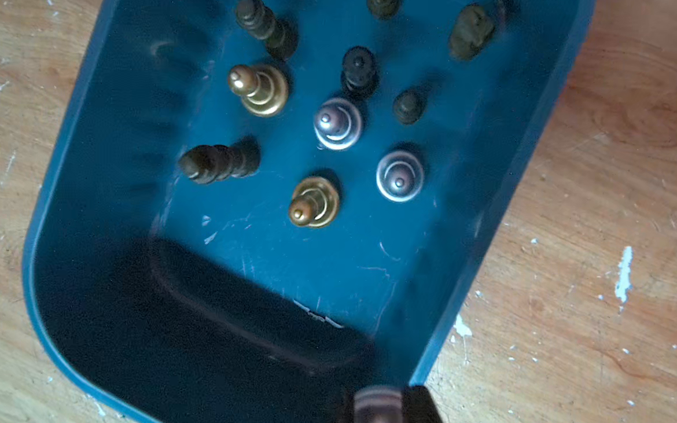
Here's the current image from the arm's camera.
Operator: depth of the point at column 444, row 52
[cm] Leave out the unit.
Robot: 19.2
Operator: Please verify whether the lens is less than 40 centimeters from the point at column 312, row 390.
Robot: Yes.
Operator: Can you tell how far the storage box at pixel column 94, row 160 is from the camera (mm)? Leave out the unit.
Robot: 177
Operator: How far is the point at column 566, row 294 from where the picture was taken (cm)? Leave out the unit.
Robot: 20.1
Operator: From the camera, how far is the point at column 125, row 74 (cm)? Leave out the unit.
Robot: 17.2
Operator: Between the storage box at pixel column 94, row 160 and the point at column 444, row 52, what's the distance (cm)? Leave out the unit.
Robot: 16.9
